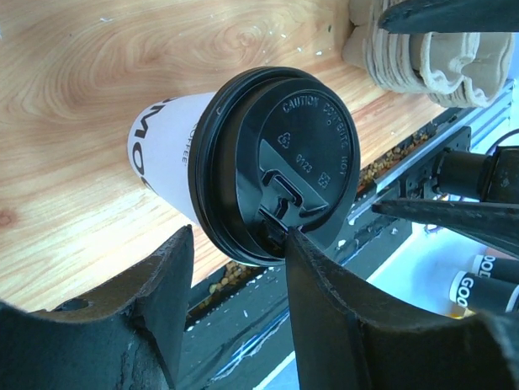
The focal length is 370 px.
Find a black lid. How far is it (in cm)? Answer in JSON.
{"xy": [274, 154], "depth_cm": 14.8}
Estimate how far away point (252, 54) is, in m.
0.28
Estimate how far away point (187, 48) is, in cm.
24.5
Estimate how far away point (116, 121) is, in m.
0.23
